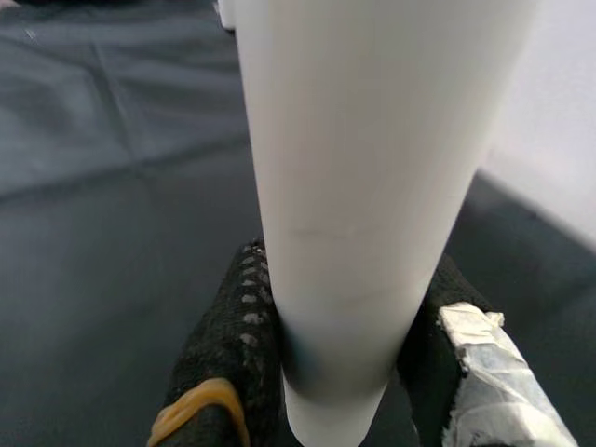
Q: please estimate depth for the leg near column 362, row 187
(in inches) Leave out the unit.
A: 2.1
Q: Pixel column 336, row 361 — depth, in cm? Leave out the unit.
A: 6.8
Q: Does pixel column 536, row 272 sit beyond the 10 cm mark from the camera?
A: Yes
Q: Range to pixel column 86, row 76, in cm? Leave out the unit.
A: 39.1
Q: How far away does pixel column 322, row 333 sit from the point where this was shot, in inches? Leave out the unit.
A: 2.5
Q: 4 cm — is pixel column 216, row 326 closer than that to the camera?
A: No
